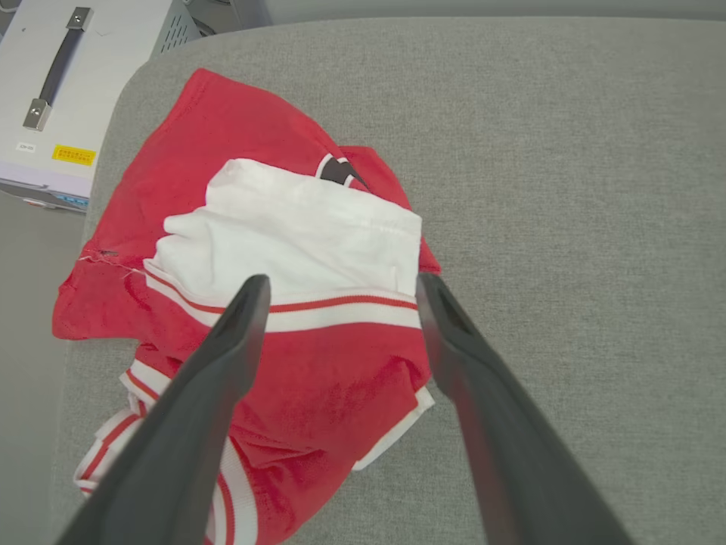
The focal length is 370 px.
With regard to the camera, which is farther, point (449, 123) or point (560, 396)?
point (449, 123)

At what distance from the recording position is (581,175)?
0.227 meters

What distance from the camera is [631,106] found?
0.239m

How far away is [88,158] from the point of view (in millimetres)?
447

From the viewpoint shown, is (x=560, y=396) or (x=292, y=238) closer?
(x=292, y=238)

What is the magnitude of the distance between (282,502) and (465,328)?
0.129m

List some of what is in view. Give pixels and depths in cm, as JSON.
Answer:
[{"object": "crumpled garment", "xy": [299, 226], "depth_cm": 17.5}]

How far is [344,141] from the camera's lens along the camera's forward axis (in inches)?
9.24

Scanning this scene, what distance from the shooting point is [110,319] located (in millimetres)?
205

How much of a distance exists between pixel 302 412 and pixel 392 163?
0.155m

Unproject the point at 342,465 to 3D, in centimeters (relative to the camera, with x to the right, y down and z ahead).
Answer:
(-1.0, 8.8, 17.0)

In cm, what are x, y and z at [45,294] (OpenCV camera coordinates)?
(-56.8, 4.0, 60.2)

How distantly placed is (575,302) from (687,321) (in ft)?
0.200

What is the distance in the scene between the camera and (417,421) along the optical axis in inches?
7.91

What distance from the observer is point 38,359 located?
0.583 metres

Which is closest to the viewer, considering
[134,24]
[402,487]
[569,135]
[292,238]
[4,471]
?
[292,238]

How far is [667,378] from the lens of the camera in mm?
206

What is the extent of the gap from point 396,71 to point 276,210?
0.467 ft
